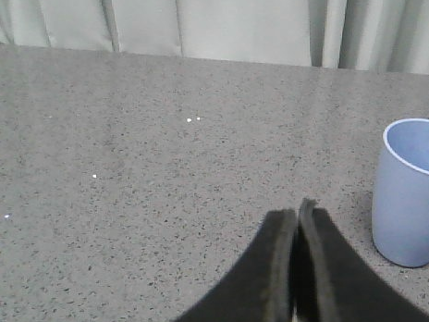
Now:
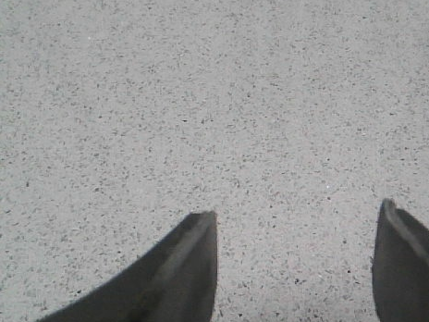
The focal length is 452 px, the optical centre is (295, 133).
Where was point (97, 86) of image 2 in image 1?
[168, 195]
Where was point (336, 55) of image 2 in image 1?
hidden
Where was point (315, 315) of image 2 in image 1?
out of view
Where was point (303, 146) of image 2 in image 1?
hidden
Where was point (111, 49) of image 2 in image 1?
[185, 167]
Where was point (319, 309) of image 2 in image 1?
out of view
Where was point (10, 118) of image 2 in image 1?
[88, 209]
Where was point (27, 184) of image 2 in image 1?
[89, 268]
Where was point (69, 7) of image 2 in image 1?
[157, 131]
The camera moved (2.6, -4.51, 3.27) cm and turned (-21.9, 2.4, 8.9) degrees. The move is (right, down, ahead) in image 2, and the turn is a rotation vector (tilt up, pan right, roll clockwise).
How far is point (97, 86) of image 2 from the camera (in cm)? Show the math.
Match in image 1: (168, 195)
Lens distortion: small
With the camera's turn undone = (168, 195) rotated by (21.9, -2.4, -8.9) degrees = (143, 41)
Shift in x = 143 − 97 = 46 px
Pixels from centre = 143 − 295 = -152 px
Depth = (focal length × move right − pixels from centre × move ahead) / shift = (452 × 2.6 − (-152) × 3.27) / 46 = (1175.2 − (-497.04)) / 46 = 1672.24 / 46 = 36.4 cm
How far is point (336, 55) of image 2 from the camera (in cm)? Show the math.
Match in image 1: hidden, so can't triangulate
Depth ≈ 40.4 cm
